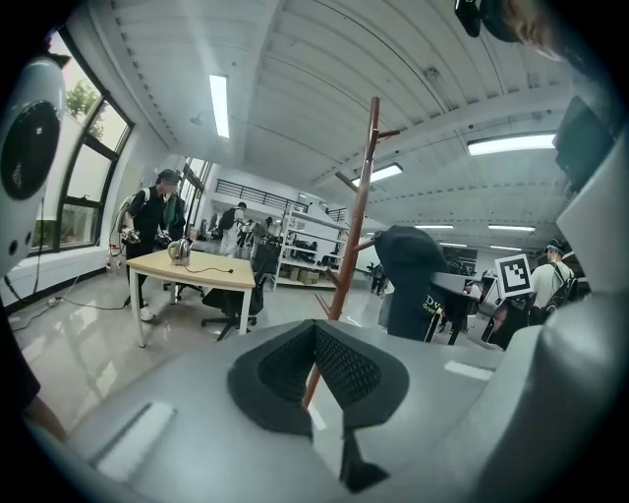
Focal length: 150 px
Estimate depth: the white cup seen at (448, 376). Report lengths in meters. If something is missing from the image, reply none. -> none
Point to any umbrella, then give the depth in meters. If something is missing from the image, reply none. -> none
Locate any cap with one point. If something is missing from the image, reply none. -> (407, 248)
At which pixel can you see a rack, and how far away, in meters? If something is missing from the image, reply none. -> (356, 216), 0.40m
